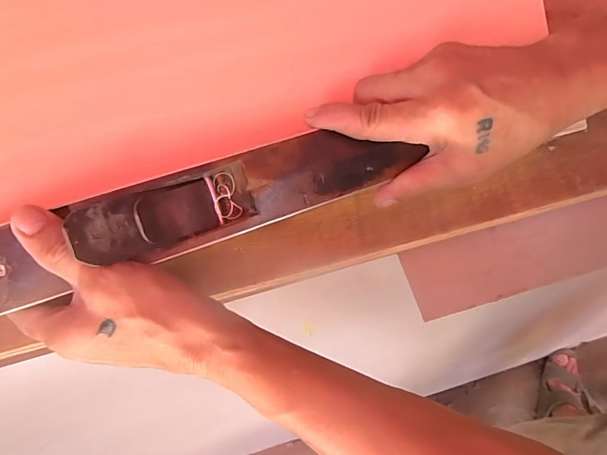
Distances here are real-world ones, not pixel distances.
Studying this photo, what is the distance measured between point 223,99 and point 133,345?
0.603 ft

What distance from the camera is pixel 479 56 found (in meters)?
0.253

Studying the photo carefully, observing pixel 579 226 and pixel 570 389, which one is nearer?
pixel 579 226

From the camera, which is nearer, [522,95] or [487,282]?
[522,95]

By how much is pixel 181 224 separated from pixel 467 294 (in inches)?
10.22

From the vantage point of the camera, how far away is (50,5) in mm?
277

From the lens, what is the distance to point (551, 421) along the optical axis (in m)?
0.613

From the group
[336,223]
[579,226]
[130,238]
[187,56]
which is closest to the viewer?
[130,238]

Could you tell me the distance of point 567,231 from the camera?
390 mm

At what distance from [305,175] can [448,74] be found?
0.333 ft

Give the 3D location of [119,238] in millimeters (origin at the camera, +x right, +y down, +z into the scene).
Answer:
(-103, 6, 226)

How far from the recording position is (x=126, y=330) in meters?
0.219

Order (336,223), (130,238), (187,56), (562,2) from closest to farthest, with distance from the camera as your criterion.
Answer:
(130,238)
(187,56)
(336,223)
(562,2)

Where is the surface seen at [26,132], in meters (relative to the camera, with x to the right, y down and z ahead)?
(-0.192, -0.066, 0.279)

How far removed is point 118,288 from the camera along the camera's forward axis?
21.6 centimetres

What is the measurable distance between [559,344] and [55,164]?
1265 millimetres

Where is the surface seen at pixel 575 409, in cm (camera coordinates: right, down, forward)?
(62.5, 42.0, 96.1)

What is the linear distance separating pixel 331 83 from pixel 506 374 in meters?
1.116

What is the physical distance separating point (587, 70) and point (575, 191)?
0.147m

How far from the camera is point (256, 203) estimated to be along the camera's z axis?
0.257 m

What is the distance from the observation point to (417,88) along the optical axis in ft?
0.828

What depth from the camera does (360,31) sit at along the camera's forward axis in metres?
0.316

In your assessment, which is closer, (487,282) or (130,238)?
(130,238)
